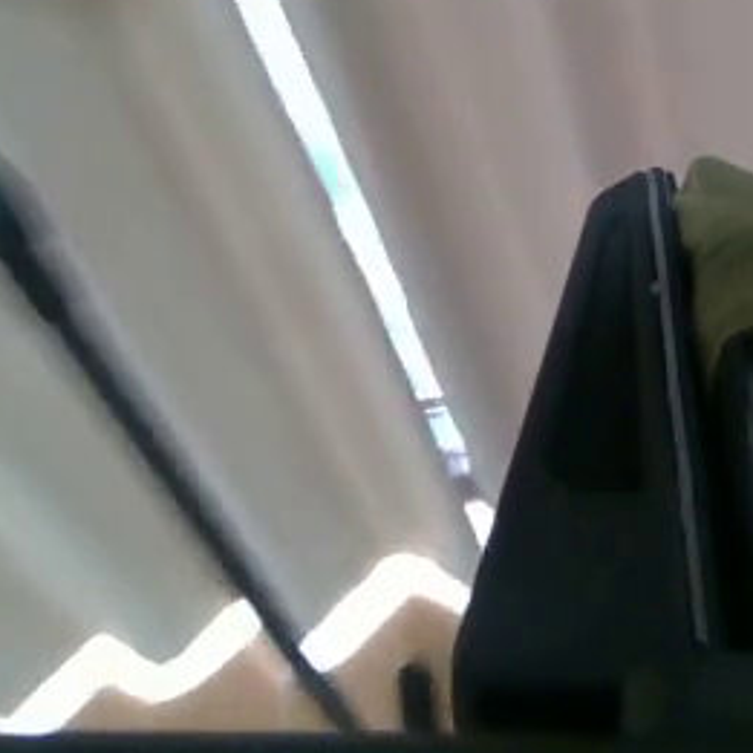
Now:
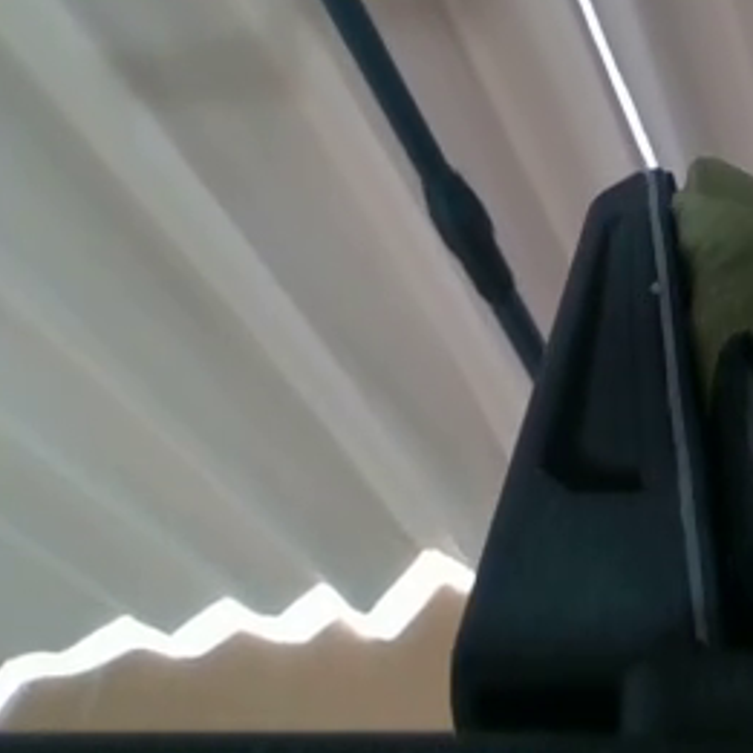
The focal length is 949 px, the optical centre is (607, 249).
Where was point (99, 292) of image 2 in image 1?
out of view
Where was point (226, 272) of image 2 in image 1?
out of view
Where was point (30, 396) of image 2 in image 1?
out of view
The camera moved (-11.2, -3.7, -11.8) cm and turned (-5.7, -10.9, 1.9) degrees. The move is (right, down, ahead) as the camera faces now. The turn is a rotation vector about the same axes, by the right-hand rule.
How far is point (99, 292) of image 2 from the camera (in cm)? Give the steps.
In image 1: out of view, so can't triangulate
Depth by eye ≈ 99.4 cm
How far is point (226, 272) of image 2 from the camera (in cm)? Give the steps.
In image 1: out of view, so can't triangulate
Depth by eye ≈ 99.4 cm
